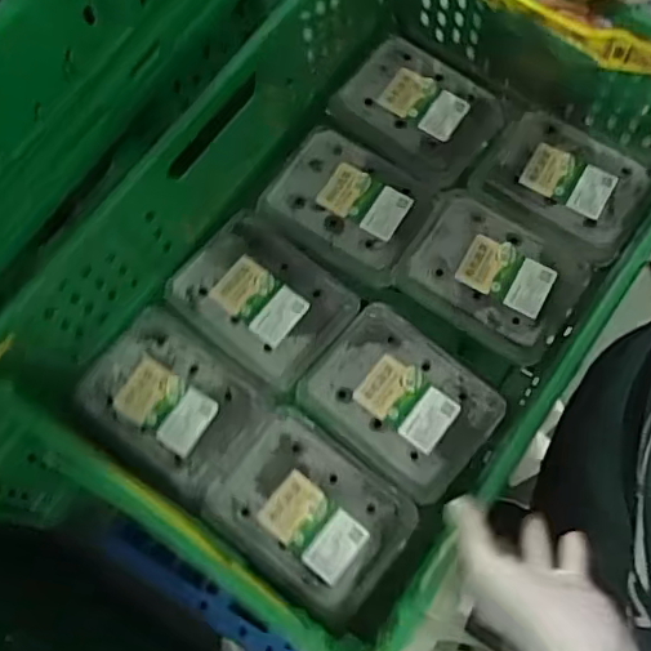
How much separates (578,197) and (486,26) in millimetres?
213

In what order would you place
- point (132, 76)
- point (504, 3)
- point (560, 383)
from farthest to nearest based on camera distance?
point (504, 3) > point (132, 76) > point (560, 383)

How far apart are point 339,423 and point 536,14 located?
44.5 centimetres

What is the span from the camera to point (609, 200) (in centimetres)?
72.7

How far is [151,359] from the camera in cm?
71.5

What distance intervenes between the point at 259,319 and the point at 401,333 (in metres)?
0.142

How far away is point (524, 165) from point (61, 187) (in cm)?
45.5

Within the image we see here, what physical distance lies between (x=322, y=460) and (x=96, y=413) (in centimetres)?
22.2

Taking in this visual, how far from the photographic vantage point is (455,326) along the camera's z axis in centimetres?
72.4

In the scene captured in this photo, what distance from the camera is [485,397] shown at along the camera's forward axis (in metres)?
0.686

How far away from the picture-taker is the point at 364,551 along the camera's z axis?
657 mm

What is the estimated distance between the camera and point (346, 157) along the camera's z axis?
76.0 centimetres

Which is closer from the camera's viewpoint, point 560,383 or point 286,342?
point 560,383

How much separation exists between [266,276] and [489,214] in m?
0.238

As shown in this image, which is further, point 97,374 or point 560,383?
point 97,374

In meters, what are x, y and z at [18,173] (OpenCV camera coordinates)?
(-0.244, -0.121, 0.576)

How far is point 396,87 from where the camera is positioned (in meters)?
0.771

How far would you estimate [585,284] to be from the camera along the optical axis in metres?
0.720

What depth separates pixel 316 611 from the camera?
0.639 meters

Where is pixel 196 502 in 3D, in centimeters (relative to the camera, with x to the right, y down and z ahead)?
(-12.0, 16.4, 68.3)

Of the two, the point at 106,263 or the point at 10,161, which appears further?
the point at 106,263

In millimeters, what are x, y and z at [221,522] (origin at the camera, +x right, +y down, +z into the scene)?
(-95, 179, 667)

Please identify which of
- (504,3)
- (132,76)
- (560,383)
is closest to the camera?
(560,383)
